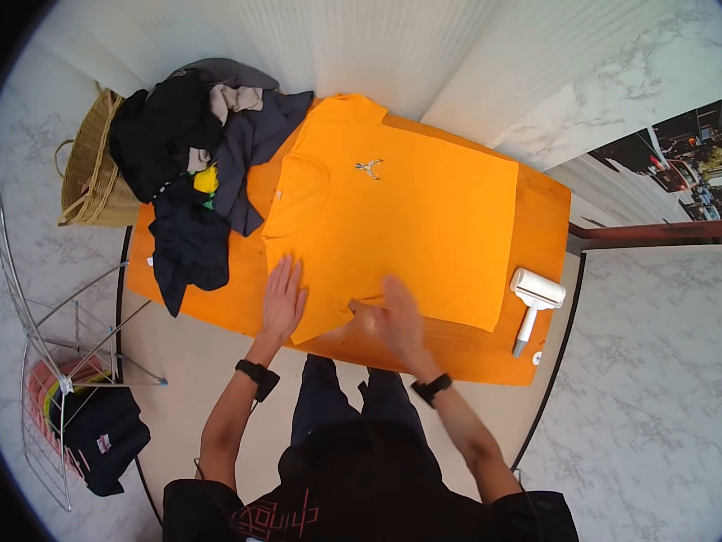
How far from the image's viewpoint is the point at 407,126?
1.963 feet

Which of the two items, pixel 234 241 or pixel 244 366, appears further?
pixel 234 241

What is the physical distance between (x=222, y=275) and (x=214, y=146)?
28.5cm

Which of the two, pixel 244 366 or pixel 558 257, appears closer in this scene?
pixel 244 366

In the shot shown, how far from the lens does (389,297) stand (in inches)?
20.28

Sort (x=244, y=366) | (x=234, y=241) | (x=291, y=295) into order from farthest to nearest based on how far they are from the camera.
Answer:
(x=234, y=241)
(x=291, y=295)
(x=244, y=366)

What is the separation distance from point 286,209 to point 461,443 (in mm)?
580

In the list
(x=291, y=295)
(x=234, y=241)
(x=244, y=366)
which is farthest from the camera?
(x=234, y=241)

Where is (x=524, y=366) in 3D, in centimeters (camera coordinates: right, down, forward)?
(43.6, 26.3, 62.8)

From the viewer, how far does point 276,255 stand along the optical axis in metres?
0.590

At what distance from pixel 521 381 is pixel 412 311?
0.433 meters

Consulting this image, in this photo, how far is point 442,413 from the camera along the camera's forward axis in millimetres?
431

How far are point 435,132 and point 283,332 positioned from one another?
571 mm

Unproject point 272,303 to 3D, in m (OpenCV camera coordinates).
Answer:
(-0.175, 0.063, 0.528)

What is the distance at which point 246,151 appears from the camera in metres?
0.556

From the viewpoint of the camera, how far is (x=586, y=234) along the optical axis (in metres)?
1.179

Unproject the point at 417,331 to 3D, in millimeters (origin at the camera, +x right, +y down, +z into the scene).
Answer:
(103, 113, 500)

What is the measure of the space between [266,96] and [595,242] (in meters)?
1.733

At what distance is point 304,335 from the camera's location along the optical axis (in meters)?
0.602

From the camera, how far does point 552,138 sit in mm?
489

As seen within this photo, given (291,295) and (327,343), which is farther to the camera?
(327,343)

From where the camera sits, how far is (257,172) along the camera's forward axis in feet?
1.954

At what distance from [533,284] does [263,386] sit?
0.647 metres
